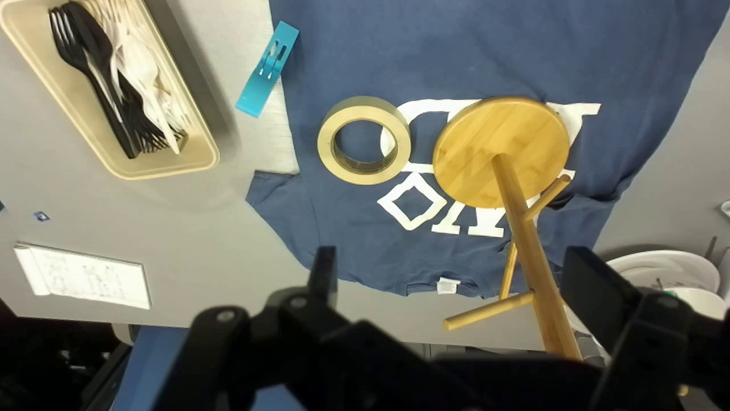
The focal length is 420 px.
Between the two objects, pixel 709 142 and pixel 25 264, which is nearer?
pixel 709 142

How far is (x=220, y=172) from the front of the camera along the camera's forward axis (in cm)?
58.5

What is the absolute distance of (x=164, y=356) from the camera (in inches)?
39.35

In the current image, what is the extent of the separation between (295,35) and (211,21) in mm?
96

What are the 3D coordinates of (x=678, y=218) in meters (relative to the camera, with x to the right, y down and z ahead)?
(0.428, 0.017, 0.573)

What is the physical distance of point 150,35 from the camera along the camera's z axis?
0.416m

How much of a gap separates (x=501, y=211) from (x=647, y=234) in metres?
0.214

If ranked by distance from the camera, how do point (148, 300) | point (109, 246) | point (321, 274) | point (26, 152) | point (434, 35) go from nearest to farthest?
point (321, 274) → point (434, 35) → point (26, 152) → point (109, 246) → point (148, 300)

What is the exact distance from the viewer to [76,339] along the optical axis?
2.504 meters

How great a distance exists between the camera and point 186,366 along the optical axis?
0.299 feet

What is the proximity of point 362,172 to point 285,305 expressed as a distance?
1.426 ft

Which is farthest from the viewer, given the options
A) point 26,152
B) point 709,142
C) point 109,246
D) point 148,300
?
point 148,300

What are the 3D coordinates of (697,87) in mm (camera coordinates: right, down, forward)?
(355, -127, 449)

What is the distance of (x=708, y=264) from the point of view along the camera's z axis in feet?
1.907

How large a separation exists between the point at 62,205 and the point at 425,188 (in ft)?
1.820

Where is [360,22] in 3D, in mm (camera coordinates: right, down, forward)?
(-6, -189, 429)

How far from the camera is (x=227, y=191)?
0.607 m

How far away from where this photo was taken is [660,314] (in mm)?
109

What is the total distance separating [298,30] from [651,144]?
417 mm

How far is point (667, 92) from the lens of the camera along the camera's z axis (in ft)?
1.461

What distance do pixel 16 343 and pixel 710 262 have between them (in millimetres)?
2942

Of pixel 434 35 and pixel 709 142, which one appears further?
pixel 709 142

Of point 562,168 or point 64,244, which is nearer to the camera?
point 562,168
